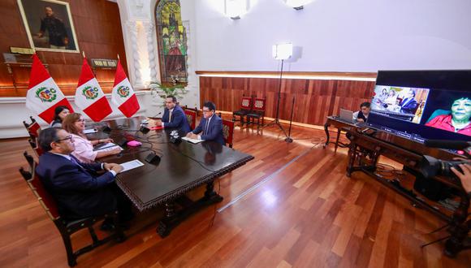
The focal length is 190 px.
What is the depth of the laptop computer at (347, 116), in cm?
358.2
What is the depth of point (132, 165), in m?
1.674
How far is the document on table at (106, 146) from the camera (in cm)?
208.2
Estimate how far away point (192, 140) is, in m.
2.332
